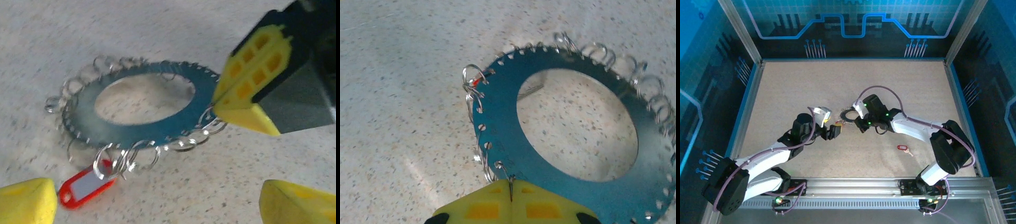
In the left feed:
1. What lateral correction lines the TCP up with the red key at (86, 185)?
Left by 5.4 centimeters.
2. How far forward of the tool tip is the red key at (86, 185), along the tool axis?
8.3 centimeters.
